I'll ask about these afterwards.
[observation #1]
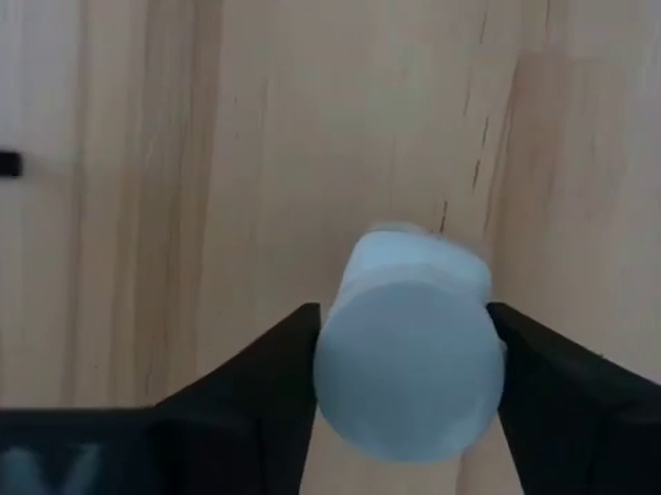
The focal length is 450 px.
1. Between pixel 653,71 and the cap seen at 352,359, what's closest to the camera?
cap seen at 352,359
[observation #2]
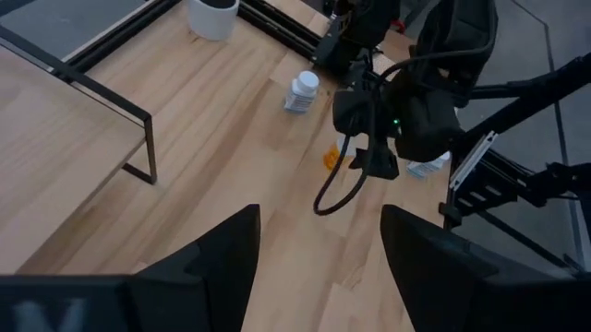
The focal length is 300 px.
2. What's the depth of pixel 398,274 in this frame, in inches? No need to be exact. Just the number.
4
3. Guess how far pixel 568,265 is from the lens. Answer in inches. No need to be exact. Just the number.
85
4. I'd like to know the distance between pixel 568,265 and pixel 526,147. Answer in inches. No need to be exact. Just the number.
40
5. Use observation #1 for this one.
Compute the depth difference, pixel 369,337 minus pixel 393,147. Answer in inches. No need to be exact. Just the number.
-3
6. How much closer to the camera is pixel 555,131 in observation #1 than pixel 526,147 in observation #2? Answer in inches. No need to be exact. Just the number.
97
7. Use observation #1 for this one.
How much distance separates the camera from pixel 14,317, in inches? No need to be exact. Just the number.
7
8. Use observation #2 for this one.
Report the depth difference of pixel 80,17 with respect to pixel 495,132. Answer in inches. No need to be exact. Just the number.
31
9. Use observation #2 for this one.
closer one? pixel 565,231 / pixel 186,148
pixel 186,148
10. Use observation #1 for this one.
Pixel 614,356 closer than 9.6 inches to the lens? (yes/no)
Yes.
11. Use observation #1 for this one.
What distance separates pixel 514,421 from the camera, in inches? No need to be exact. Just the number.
3
